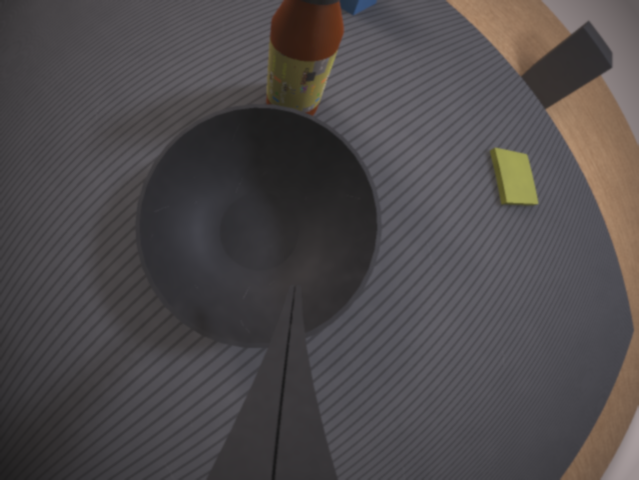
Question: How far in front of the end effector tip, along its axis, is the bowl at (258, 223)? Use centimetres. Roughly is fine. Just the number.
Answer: 8

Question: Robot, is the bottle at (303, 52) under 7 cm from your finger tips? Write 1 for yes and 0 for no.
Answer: 0

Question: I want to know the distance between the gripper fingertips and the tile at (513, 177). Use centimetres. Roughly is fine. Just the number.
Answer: 27

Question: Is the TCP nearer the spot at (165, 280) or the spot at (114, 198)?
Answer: spot at (165, 280)

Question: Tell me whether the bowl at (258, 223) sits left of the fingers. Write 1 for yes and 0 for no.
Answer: 1

